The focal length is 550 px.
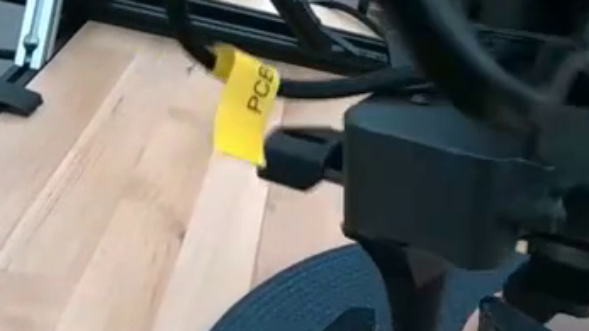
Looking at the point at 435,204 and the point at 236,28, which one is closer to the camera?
the point at 435,204

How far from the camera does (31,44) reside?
49.7cm

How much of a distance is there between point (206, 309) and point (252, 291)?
0.094ft

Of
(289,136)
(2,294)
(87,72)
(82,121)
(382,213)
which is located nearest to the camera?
(382,213)

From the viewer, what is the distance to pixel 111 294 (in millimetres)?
316

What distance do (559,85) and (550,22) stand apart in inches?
1.12

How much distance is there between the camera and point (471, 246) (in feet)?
0.45

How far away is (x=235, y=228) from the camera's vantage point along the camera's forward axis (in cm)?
37.6

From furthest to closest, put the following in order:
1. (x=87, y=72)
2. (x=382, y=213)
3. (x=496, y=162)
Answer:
1. (x=87, y=72)
2. (x=382, y=213)
3. (x=496, y=162)

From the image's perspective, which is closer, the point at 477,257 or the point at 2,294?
the point at 477,257

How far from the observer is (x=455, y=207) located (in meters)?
0.14

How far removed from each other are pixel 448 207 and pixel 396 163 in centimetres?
1.8

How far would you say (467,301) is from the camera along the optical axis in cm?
34.1

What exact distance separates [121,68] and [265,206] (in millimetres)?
208

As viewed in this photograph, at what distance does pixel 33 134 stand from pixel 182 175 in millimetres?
107

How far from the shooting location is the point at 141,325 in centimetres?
30.1

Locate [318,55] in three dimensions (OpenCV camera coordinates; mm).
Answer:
(27, -112, 582)

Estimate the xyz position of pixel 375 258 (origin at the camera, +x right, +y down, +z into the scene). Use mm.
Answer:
(33, 37, 214)

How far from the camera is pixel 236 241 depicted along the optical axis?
36.5cm

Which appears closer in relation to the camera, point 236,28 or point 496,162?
point 496,162

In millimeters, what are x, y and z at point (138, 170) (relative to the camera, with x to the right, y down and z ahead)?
(-107, 5, 409)

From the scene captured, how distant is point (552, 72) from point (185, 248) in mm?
263

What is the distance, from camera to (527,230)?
13.9cm
